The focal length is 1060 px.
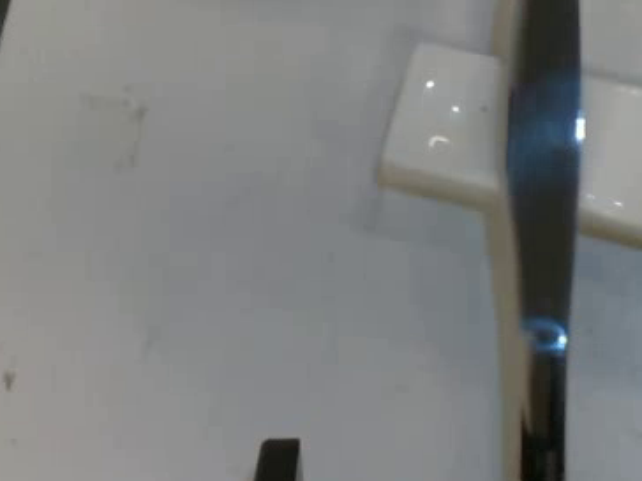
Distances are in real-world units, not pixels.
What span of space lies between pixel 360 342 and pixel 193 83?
3.30 inches

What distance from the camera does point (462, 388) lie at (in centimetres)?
25.4

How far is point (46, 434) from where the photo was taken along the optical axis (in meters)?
0.275

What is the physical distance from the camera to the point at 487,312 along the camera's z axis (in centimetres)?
25.6

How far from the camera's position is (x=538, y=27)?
0.254m

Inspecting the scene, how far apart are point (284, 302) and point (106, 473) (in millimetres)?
62

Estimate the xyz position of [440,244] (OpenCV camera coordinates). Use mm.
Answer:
(29, 1, 263)

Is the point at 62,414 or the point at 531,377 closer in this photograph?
the point at 531,377

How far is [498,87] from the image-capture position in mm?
255

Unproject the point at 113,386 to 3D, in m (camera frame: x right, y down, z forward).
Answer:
(-0.053, 0.038, 0.274)

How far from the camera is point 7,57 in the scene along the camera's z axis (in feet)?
0.985

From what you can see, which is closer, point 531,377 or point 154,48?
point 531,377

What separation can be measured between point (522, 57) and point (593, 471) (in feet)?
0.322

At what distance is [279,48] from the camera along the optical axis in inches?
11.15

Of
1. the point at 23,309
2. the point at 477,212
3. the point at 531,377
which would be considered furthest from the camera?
the point at 23,309

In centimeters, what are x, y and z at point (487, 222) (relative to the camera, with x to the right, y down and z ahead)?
(4.1, -0.4, 26.0)

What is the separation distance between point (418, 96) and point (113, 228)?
3.46 inches

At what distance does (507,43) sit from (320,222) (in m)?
0.065

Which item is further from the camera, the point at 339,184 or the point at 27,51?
the point at 27,51

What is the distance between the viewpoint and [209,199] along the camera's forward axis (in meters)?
0.279

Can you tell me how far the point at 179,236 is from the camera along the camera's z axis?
0.913 feet

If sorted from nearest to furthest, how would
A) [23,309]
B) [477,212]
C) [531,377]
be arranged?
1. [531,377]
2. [477,212]
3. [23,309]
